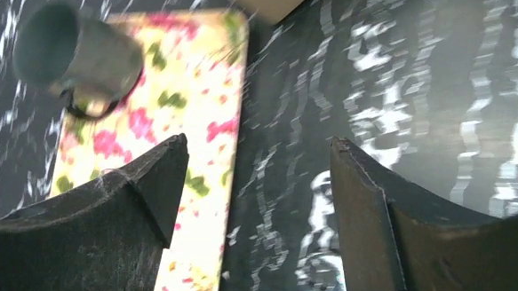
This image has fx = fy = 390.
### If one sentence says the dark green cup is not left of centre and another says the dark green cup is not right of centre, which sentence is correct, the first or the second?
the second

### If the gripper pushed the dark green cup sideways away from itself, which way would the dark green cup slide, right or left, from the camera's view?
left

